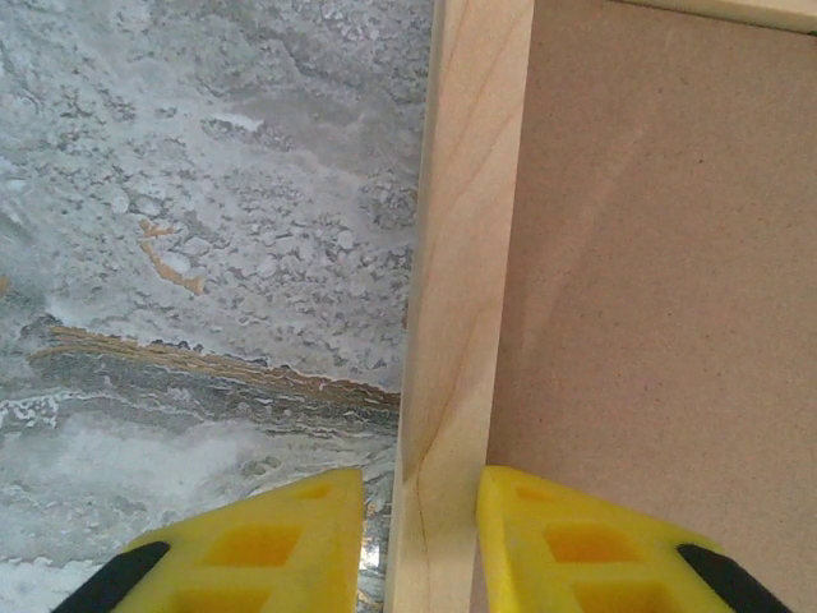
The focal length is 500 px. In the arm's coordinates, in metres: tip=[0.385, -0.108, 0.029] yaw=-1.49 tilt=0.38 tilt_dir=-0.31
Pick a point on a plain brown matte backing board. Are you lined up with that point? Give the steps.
Plain brown matte backing board: at (656, 377)
Going straight down, the gripper lands at: (421, 495)
Offset right in the image ≈ 0.053 m
Offset up in the image ≈ 0.018 m
Image right, in the arm's axes = (cos(yaw), sin(yaw)) = (cos(-1.49), sin(-1.49)) = (0.081, -0.997)
Image up, in the arm's axes = (-sin(yaw), cos(yaw)) = (0.997, 0.081)
Move = offset right · image right + offset up · image up = 0.053 · (0.081, -0.997) + 0.018 · (0.997, 0.081) = (0.022, -0.051) m
New position = tip + move = (0.385, -0.108) + (0.022, -0.051) = (0.407, -0.159) m
Distance to move = √(0.022² + (-0.051)²) = 0.056 m
Lined up (within 0.02 m)? 0.056 ≥ 0.02, so no
